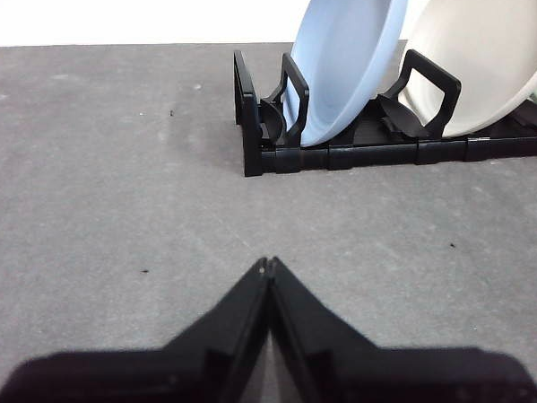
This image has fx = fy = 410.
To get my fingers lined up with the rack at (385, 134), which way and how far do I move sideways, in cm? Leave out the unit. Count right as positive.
12.2
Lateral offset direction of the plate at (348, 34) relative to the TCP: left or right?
right
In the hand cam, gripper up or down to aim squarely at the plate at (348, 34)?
up
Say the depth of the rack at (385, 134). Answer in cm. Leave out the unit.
42.8
